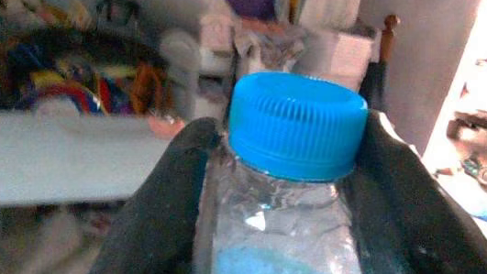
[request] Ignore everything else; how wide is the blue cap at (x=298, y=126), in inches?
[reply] ~1.2 in
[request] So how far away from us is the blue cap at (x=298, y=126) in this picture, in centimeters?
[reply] ~7.2 cm
